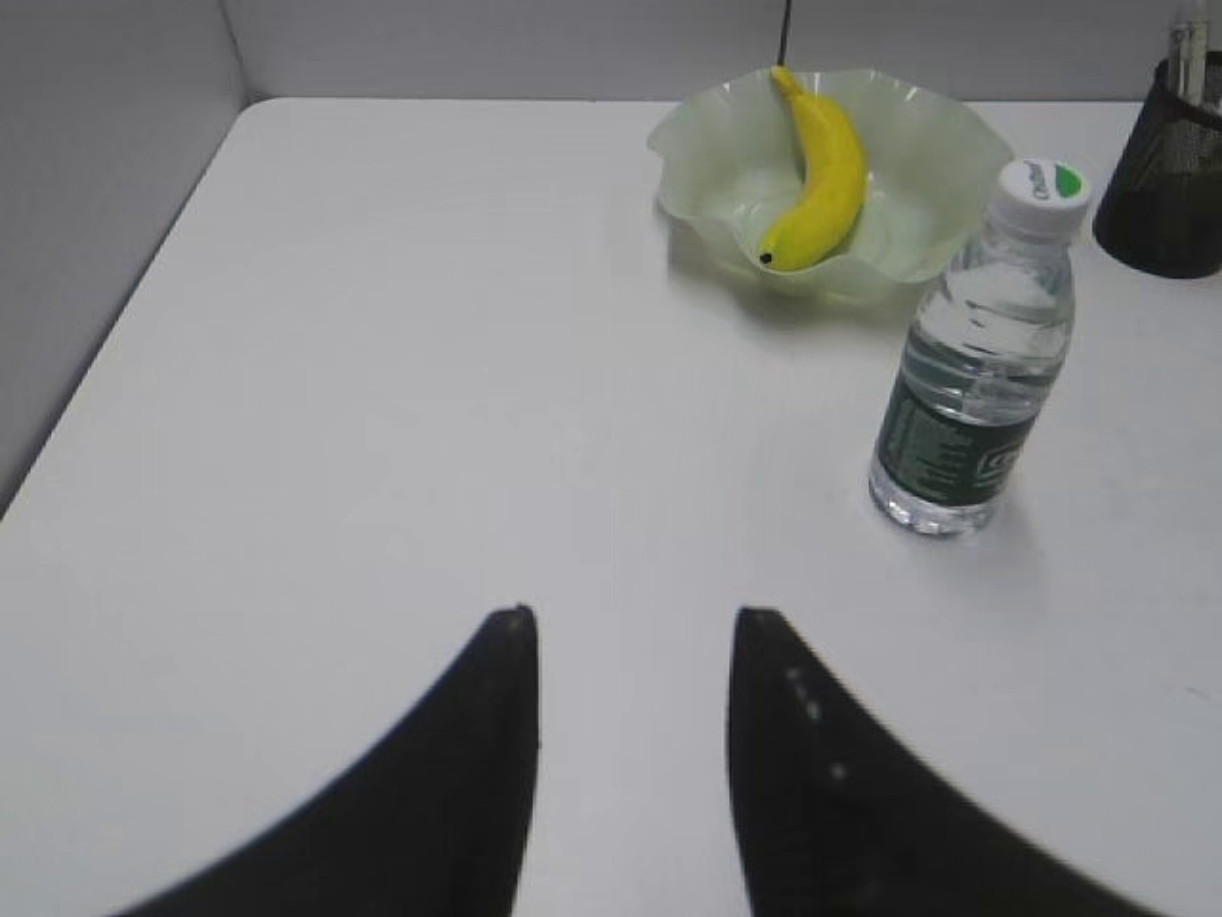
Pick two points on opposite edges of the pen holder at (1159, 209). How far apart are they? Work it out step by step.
Actual span ≈ 11.5 cm
Edges: (1158, 67), (1158, 274)
Span in pixels = 274 − 67 = 207 px
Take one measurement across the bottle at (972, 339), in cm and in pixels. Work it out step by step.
Actual span ≈ 5.6 cm
Edges: (917, 314), (1054, 377)
Span in pixels = √((1054 − 917)² + (377 − 314)²) = 151 px
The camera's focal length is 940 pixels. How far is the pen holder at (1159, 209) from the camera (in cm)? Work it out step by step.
Depth = focal length × actual span ÷ span in pixels = 940 × 11.5 ÷ 207 = 52.2 cm
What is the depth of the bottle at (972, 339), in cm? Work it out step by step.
Depth = focal length × actual span ÷ span in pixels = 940 × 5.6 ÷ 151 = 34.9 cm
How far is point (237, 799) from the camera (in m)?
0.354
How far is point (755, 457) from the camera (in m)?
0.464
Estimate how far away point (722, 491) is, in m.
0.450
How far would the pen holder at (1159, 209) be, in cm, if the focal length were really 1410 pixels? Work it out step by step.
Depth = focal length × actual span ÷ span in pixels = 1410 × 11.5 ÷ 207 = 78.3 cm
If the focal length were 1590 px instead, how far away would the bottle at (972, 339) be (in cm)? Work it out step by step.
Depth = focal length × actual span ÷ span in pixels = 1590 × 5.6 ÷ 151 = 59.0 cm
